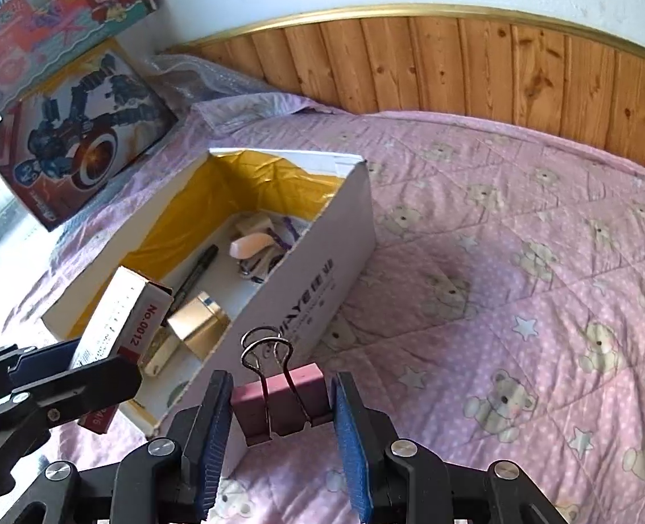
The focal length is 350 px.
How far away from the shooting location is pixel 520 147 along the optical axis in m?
0.512

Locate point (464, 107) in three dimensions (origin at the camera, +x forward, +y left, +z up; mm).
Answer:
(568, -269, 287)

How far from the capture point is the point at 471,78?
0.521 metres

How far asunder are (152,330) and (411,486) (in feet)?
0.361

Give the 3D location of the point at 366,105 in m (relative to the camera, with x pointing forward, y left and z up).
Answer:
(0.683, -0.098, 0.328)

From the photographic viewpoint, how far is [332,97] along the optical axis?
0.710 meters

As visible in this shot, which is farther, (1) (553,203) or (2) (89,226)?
(2) (89,226)

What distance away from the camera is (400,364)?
12.01 inches

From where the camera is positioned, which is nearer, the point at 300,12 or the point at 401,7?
the point at 401,7

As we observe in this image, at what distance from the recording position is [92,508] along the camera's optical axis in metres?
0.051

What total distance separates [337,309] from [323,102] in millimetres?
554

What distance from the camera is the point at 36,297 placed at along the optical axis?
502 mm

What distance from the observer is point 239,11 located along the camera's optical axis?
25.01 inches

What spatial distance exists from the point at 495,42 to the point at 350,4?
269mm

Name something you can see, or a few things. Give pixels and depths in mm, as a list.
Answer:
- pink binder clip (284, 403): 109 mm
- cardboard box (328, 265): 307 mm
- pink teddy-bear quilt (540, 368): 267 mm

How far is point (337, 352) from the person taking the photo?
328 mm

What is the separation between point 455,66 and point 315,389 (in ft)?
2.019

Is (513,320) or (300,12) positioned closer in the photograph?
(513,320)
